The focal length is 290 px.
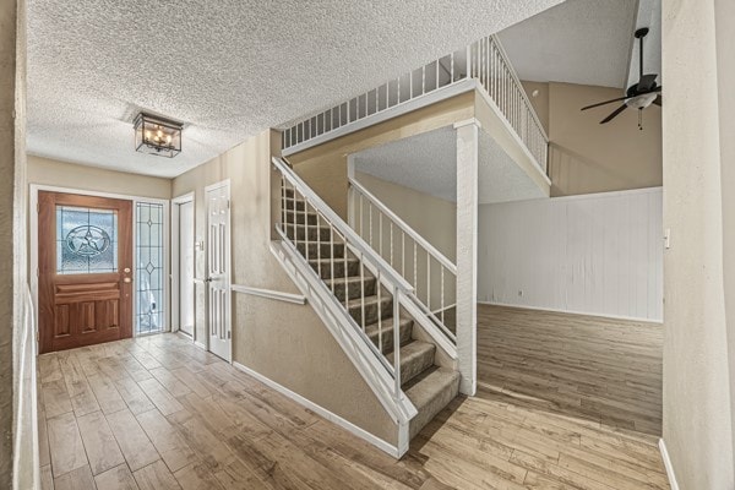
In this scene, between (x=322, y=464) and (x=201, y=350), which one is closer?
(x=322, y=464)

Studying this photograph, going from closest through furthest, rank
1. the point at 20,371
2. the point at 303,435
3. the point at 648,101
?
the point at 20,371 → the point at 303,435 → the point at 648,101

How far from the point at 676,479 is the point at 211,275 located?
410 centimetres

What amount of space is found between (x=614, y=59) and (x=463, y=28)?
5042 mm

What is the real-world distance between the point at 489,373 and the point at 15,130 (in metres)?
3.35

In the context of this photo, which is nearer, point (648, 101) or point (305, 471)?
point (305, 471)

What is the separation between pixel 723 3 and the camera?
1006 millimetres

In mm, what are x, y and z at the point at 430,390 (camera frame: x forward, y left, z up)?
(2178, -474, -1090)

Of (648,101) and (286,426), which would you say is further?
(648,101)

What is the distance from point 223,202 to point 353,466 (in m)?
2.88

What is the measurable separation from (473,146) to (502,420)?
212cm

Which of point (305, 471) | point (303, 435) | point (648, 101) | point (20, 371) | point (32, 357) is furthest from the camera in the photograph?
point (648, 101)

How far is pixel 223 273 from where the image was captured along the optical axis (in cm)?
331

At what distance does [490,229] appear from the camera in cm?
675

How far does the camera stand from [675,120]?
150 centimetres

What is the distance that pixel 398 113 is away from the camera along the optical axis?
2.77 metres

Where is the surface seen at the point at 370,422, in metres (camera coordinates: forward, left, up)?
(1.92, -0.02, -1.17)

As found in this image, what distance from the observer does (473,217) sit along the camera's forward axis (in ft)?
7.96

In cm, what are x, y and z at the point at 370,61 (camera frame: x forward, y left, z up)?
(179, -2, 113)

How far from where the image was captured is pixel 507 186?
4.84m

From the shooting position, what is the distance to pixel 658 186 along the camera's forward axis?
4.98 m

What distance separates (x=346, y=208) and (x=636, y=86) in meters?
3.60

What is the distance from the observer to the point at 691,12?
1.27 metres
